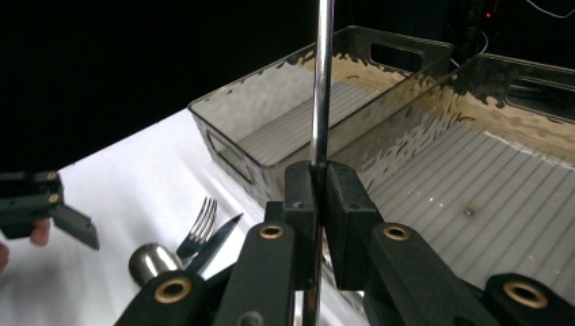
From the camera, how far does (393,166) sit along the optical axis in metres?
0.290

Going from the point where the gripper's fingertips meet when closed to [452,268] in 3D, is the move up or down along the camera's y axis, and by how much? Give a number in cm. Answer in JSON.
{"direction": "down", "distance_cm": 7.1}

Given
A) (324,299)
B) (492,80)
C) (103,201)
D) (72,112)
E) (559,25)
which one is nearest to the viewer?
(324,299)

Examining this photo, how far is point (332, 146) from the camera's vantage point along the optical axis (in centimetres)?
25.2

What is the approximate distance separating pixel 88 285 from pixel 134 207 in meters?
0.089

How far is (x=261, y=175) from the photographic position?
0.237 meters

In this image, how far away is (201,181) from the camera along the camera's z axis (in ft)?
1.112

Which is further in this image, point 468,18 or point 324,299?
point 468,18

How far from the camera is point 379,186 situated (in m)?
0.285

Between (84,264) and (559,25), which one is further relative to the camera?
(559,25)

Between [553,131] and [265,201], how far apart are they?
0.912 feet

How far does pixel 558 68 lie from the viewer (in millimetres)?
253

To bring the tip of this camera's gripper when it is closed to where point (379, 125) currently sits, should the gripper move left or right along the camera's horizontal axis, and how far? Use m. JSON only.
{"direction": "right", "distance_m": 0.066}

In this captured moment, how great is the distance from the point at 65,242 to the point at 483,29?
1.735 metres

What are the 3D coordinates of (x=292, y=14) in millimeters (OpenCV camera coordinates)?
(17, -501, 991)

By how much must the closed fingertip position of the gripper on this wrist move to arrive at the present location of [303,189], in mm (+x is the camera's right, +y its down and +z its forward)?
(-4, 1, -29)

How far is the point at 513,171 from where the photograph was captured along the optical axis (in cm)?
27.0

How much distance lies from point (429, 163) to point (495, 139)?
79mm

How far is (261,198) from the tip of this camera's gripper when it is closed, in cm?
16.9

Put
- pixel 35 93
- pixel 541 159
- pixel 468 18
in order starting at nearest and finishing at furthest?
1. pixel 541 159
2. pixel 35 93
3. pixel 468 18

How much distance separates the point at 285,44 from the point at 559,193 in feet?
3.006

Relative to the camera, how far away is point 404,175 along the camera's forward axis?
29.0 centimetres

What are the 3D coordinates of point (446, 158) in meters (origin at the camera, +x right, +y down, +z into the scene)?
(0.161, -0.005, 0.297)

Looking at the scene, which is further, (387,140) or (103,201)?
(103,201)

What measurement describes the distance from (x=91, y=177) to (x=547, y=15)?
1.604 meters

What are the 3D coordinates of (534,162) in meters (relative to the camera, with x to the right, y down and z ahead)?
(0.231, -0.001, 0.273)

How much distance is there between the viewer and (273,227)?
6.9cm
